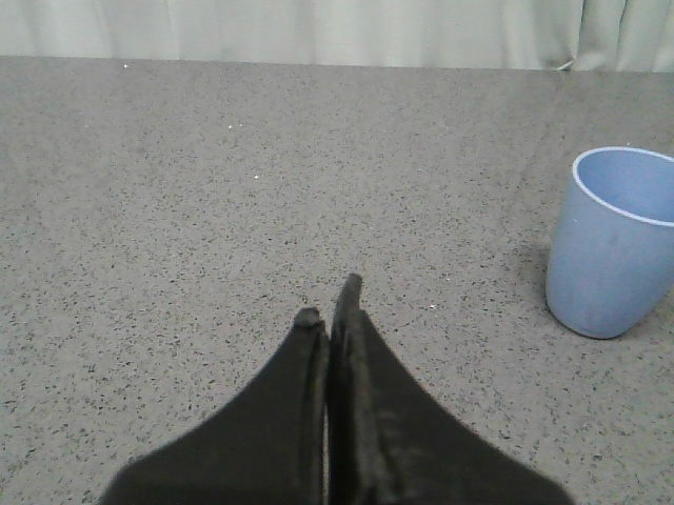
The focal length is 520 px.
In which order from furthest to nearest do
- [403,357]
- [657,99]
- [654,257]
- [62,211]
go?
[657,99] → [62,211] → [403,357] → [654,257]

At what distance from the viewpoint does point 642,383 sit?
313 mm

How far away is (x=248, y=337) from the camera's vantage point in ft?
1.09

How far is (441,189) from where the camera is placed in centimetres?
47.1

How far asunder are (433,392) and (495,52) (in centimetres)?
53.4

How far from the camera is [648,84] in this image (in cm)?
67.0

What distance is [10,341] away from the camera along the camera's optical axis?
0.33m

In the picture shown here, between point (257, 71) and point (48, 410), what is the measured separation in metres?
0.50

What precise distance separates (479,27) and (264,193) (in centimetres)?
39.8

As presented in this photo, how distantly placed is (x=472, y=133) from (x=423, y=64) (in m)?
0.19

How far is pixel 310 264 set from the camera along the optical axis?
38.9 centimetres

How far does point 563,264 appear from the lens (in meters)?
0.32

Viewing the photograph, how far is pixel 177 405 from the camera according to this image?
295mm

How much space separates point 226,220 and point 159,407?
174 mm

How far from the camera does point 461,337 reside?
0.34 meters

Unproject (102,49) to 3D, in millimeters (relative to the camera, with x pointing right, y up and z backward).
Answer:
(-316, 241, -700)

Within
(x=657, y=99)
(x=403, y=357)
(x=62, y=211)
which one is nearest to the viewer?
(x=403, y=357)

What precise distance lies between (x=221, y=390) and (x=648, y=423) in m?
0.24

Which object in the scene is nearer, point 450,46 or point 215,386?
point 215,386

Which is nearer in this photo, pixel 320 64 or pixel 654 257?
pixel 654 257

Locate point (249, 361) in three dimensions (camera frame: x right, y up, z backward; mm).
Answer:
(-55, -82, -319)

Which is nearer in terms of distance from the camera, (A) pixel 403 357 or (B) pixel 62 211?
(A) pixel 403 357

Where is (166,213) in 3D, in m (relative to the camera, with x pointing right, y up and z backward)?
(-0.144, 0.014, -0.435)
